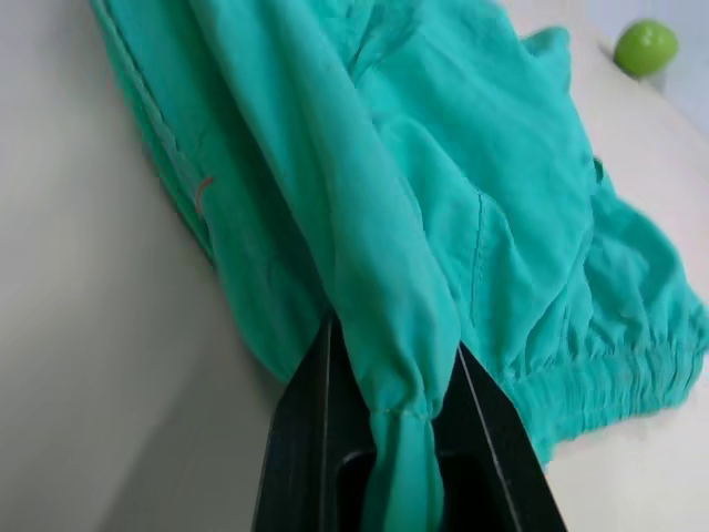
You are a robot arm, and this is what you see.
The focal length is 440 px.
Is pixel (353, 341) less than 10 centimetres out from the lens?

yes

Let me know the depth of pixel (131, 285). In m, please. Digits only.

0.111

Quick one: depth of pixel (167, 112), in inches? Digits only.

4.4

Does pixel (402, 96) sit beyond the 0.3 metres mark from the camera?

no

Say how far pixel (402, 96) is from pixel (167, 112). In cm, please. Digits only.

7.5

